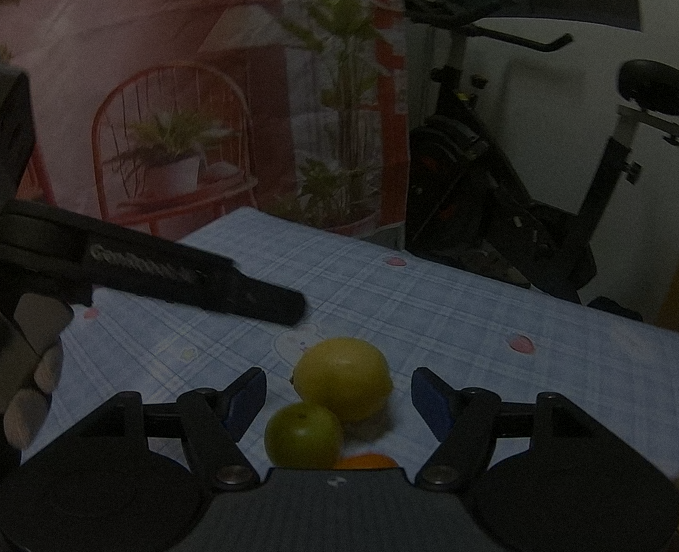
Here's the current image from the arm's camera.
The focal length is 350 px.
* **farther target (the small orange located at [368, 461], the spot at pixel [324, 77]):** spot at pixel [324, 77]
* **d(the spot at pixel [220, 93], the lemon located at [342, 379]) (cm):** 79
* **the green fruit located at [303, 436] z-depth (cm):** 17
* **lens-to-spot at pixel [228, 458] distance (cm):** 6
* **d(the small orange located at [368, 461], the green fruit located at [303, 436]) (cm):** 4
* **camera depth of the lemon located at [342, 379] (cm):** 20
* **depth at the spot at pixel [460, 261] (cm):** 120
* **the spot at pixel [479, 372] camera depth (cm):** 25
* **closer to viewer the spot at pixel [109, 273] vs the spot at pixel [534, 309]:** spot at pixel [109, 273]
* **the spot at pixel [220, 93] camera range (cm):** 74
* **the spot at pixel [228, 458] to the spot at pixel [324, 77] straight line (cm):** 97
